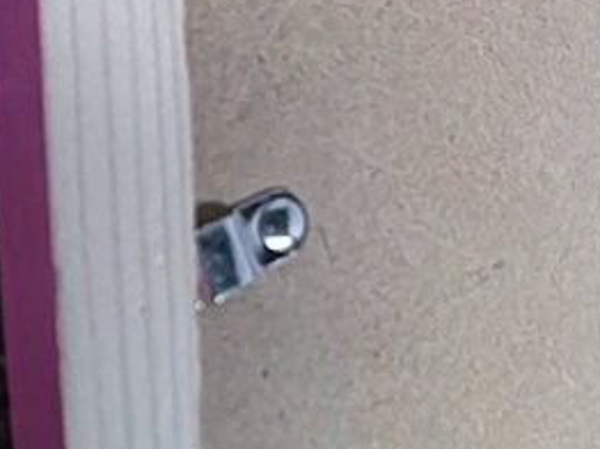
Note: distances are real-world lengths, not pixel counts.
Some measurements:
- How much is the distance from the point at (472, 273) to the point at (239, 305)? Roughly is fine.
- My estimate is 4 cm.
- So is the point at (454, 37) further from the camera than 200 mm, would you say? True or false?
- false
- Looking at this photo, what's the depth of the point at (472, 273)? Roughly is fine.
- It's about 11 cm away.
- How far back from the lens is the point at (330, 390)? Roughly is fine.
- Depth: 9 cm.
